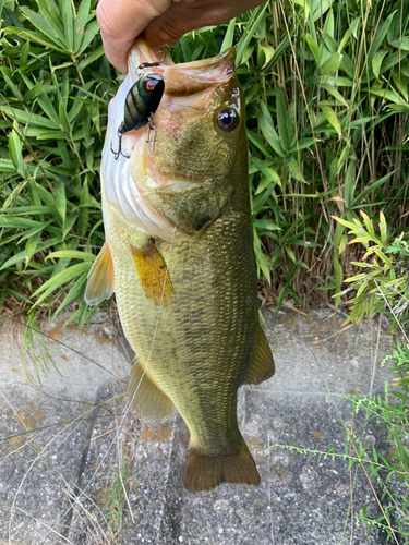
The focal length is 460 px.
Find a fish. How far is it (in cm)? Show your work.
Location: (187, 262)
Edges: (167, 56), (203, 491)
Size in pixels = √((203 - 167)² + (491 - 56)²) = 436 px
Actual size ≈ 38.4 cm
Distance = focal length · actual size / size in pixels = 460 · 38.4 / 436 = 40.5 cm
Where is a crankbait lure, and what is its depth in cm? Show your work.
Location: (142, 106)
Edges: (125, 156), (156, 62)
Size in pixels = √((156 - 125)² + (156 - 62)²) = 99 px
Actual size ≈ 7.0 cm
Distance = focal length · actual size / size in pixels = 460 · 7.0 / 99 = 32.5 cm
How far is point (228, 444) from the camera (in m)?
0.493
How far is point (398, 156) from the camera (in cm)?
59.0
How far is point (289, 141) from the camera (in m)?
0.548
